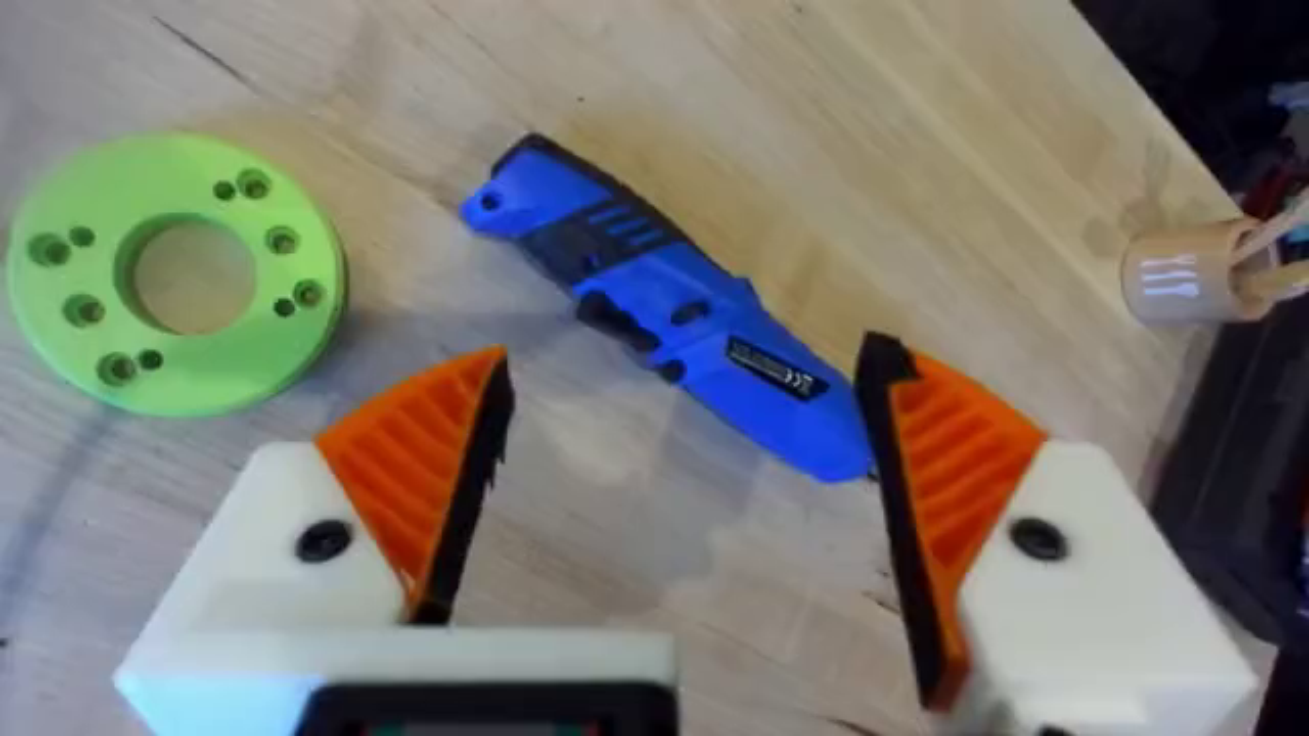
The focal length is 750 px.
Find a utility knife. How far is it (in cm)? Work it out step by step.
Position in the image: (665, 307)
Opposite edges: (645, 363), (720, 269)
Size in the image = sqrt((720 - 645)^2 + (363 - 269)^2) = 120 px
Actual size ≈ 4.8 cm
Depth = focal length * actual size / size in the image = 750 * 4.8 / 120 = 30.0 cm
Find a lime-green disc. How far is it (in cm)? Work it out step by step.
Position in the image: (176, 266)
Opposite edges: (176, 135), (176, 416)
Size in the image = 416 - 135 = 281 px
Actual size ≈ 8.9 cm
Depth = focal length * actual size / size in the image = 750 * 8.9 / 281 = 23.8 cm
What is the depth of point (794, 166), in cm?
36.2
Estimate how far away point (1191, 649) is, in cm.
9.8
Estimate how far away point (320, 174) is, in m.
0.270
